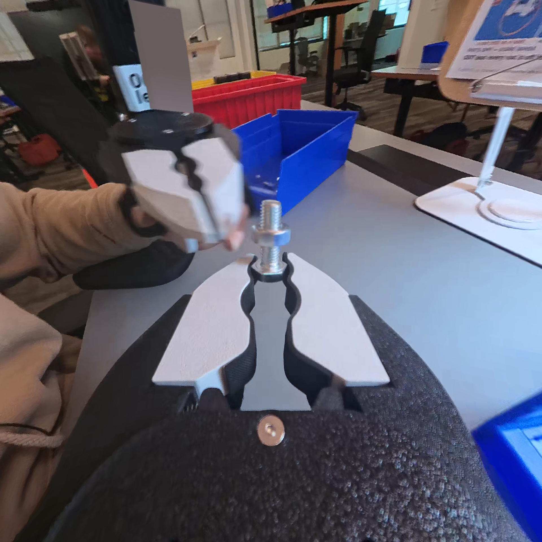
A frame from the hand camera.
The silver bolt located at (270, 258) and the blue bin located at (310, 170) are 14.8 inches apart.
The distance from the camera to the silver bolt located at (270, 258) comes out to 4.1 inches.
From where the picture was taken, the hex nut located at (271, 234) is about 3.8 inches away.
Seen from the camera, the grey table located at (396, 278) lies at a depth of 11.3 inches.
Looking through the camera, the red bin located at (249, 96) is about 28.5 inches away.
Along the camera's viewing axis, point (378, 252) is 12.7 inches out.
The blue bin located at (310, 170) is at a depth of 16.7 inches.
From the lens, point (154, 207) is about 4.5 inches away.
